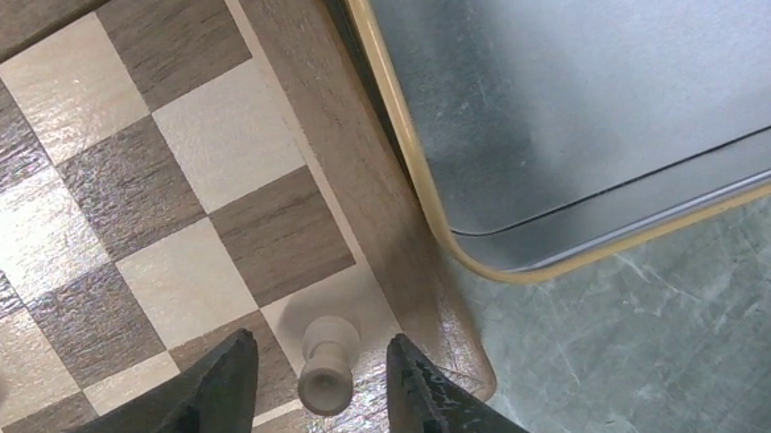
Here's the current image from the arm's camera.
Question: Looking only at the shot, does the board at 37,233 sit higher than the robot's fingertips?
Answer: Yes.

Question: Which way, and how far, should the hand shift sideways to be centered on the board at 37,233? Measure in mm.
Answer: Left: 80 mm.

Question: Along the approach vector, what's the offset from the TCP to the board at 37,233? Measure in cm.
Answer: 2.7 cm.

